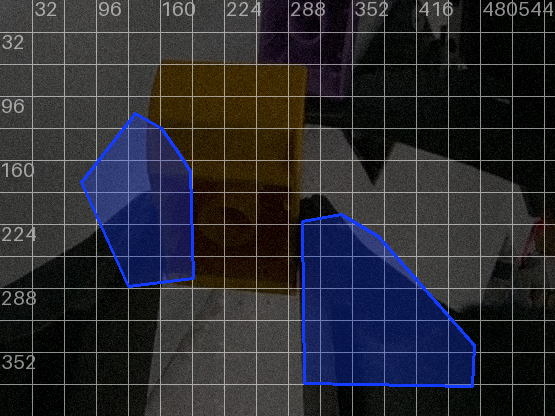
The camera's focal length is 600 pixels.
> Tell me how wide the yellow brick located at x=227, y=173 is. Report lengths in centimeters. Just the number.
3
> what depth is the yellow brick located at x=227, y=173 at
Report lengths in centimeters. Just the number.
12
